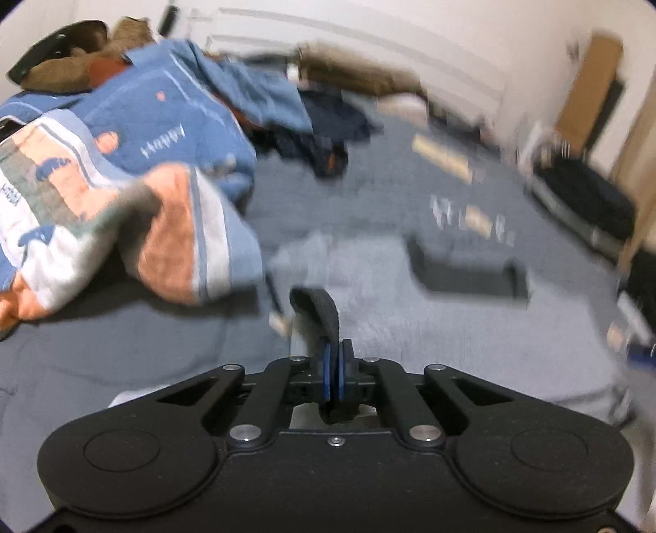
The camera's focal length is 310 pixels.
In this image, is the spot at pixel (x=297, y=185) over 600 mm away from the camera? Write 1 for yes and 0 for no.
0
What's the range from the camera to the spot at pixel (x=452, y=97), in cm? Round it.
~152 cm
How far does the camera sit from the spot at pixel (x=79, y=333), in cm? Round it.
~16 cm
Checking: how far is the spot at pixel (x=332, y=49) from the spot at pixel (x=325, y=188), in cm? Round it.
~111 cm
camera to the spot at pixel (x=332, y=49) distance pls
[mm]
~1106 mm
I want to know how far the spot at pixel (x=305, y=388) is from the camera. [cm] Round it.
~10 cm
